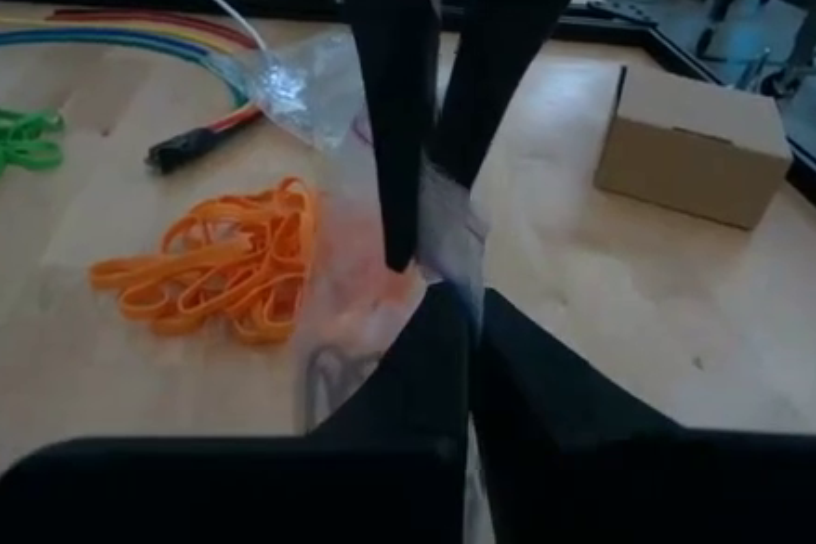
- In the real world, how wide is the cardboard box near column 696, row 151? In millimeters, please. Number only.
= 104
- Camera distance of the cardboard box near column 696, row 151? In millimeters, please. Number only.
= 364
